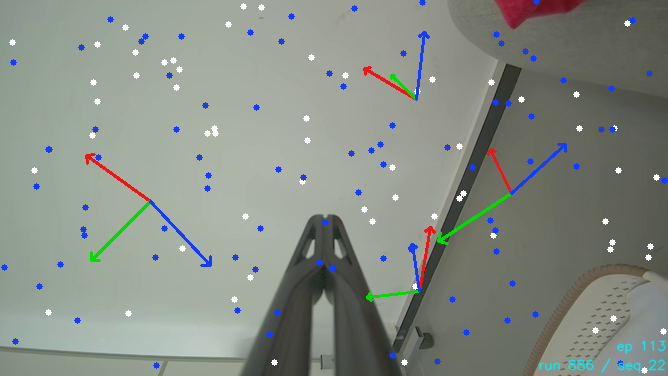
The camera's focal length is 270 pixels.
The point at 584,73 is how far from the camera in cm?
24.5
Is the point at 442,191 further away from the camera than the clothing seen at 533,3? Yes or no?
yes
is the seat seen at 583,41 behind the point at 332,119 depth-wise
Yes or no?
no
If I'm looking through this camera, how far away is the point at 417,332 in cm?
98.4
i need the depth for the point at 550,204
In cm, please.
54.0
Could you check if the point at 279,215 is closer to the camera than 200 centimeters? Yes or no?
yes
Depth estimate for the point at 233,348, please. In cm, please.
102.7
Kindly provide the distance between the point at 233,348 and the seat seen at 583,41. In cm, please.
126.7
